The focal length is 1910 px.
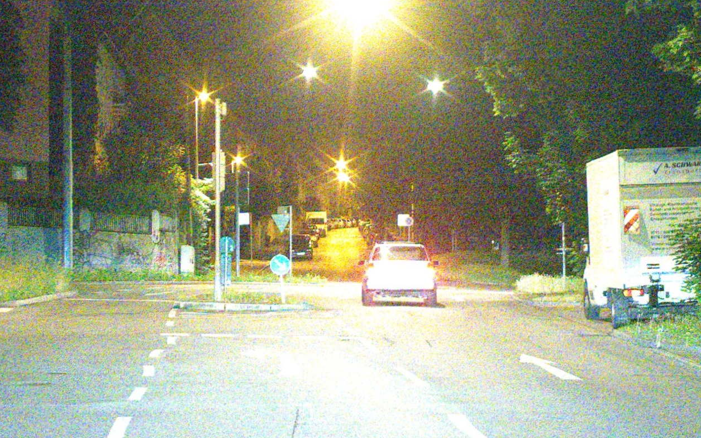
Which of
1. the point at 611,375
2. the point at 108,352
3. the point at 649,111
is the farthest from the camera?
the point at 649,111

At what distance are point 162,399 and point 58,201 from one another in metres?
52.1

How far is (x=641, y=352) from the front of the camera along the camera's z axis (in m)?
26.9

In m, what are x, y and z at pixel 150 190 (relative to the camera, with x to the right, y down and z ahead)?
(-7.60, -1.09, 72.84)

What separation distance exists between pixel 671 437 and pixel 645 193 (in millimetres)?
16385

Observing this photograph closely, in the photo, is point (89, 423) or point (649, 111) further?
point (649, 111)

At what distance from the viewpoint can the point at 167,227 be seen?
2876 inches

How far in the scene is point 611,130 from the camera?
1670 inches

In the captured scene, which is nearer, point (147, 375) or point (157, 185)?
point (147, 375)

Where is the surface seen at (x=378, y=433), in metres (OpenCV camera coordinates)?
(0.23, 1.70, 15.25)

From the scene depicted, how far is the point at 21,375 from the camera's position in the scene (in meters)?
20.7

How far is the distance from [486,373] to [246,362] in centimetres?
291

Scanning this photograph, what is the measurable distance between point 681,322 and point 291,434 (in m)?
16.2

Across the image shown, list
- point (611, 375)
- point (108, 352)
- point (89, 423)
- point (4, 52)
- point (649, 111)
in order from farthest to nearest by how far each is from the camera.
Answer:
point (4, 52) > point (649, 111) > point (108, 352) > point (611, 375) > point (89, 423)

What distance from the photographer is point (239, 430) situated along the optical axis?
1541cm

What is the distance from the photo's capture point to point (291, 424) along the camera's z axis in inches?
619

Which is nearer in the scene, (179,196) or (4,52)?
(4,52)

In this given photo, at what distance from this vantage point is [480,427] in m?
15.8

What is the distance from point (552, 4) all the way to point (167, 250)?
105 feet

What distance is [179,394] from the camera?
18.5 metres

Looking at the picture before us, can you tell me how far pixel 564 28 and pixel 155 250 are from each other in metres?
30.4

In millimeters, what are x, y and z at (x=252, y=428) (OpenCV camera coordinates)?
(-793, 1681, 15445)

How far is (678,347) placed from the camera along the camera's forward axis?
27.0 metres
